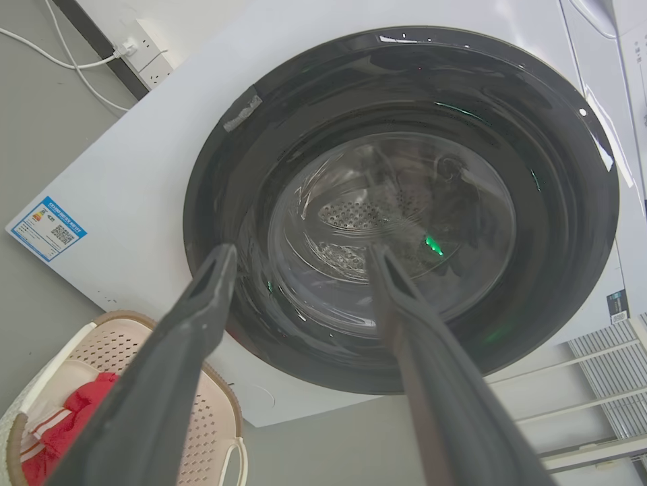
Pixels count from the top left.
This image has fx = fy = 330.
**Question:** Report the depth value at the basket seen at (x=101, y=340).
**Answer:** Depth: 47.4 cm.

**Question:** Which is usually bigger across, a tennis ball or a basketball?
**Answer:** A basketball

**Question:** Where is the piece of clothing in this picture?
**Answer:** It is inside the laundry basket, next to the washing machine.

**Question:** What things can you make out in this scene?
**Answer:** I can see a washing machine, a laundry basket with clothing in it, a wall socket with a plug and cable, a white rack and two gripper fingers.

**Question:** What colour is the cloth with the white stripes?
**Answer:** Red

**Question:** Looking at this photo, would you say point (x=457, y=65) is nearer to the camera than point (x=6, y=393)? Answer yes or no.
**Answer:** Yes.

